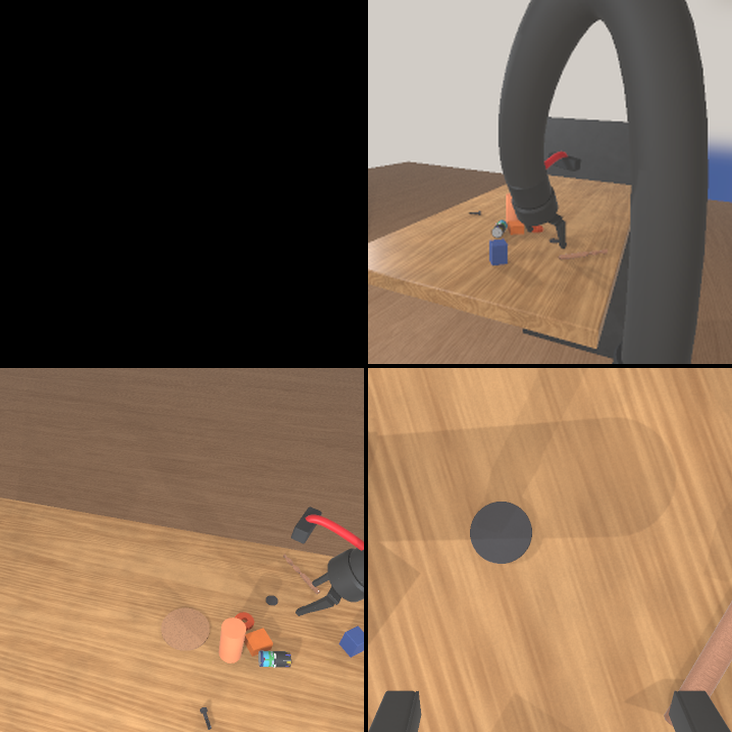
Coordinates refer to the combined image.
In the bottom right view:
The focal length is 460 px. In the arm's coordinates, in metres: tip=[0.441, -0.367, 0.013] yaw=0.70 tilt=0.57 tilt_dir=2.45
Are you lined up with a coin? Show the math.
Coin: at (500, 532)
Spot straight below the gripper: (548, 681)
Error right in the picture ≈ -0.018 m
Error up in the picture ≈ 0.055 m
Picture right, in the arm's axes = (cos(yaw), sin(yaw)) = (cos(0.70), sin(0.70)) = (0.765, 0.644)
Picture up, in the arm's axes = (-sin(yaw), cos(yaw)) = (-0.644, 0.765)
Move = error right × picture right + error up × picture up = -0.018 × (0.765, 0.644) + 0.055 × (-0.644, 0.765) = (-0.049, 0.030) m
Target = tip + move = (0.441, -0.367) + (-0.049, 0.030) = (0.392, -0.337) m
Distance to move = √((-0.049)² + 0.030²) = 0.057 m
Lined up (within 0.02 m)? 0.057 ≥ 0.02, so no
